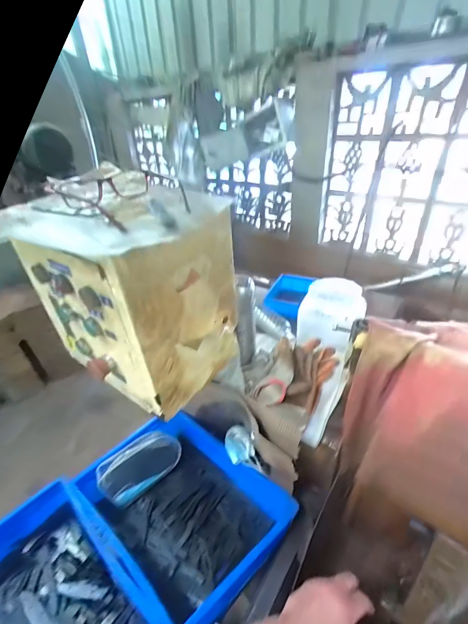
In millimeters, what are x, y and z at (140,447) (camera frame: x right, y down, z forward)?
(-236, 340, 755)

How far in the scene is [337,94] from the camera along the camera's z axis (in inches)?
89.32

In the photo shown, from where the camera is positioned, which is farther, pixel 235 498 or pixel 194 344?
pixel 235 498

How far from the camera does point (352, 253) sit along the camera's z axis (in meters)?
2.64

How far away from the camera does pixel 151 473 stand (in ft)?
2.51

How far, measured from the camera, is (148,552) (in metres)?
0.64

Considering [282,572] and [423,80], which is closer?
[282,572]

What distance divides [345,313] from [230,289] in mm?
396

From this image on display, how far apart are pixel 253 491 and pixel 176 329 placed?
52.6cm

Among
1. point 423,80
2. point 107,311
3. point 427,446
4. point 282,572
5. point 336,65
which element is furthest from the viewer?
point 336,65

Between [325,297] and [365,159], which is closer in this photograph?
[325,297]

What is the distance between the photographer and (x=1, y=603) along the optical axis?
1.767 feet

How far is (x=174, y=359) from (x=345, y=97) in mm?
2560

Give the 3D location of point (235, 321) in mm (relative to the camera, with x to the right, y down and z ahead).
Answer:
(2, 18, 558)

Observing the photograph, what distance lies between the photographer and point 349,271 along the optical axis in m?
2.67

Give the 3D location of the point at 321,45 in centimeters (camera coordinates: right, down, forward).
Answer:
(59.8, -181.7, 218.5)

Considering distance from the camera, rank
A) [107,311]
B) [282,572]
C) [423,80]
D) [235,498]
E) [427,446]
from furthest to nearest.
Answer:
1. [423,80]
2. [235,498]
3. [282,572]
4. [427,446]
5. [107,311]

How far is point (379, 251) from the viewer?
8.180ft

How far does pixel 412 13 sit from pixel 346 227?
125.5 centimetres

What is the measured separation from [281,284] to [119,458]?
752 millimetres

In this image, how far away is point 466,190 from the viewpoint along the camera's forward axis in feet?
6.60

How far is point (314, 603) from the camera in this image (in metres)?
0.39

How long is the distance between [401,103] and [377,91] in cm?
18.4
